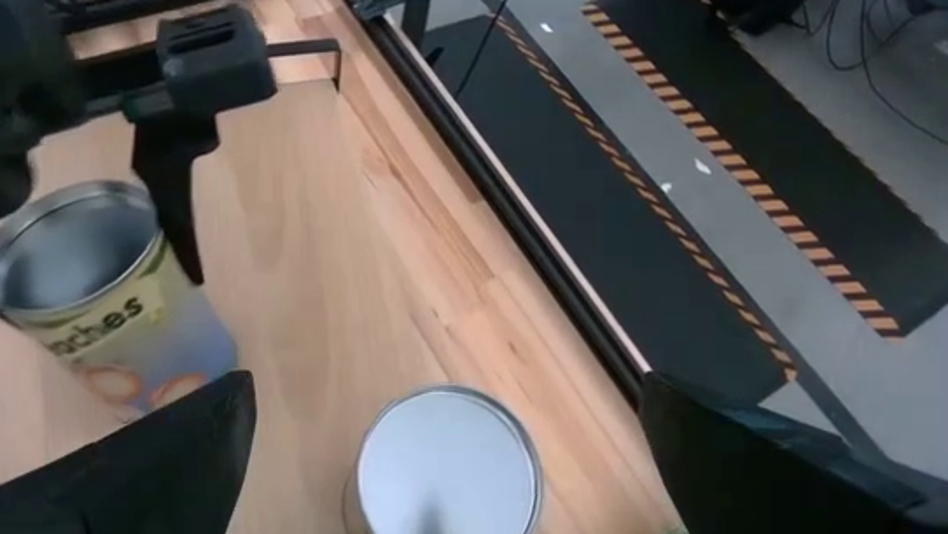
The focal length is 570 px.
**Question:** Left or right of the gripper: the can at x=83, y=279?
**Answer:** left

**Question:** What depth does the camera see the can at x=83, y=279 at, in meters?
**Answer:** 0.219 meters

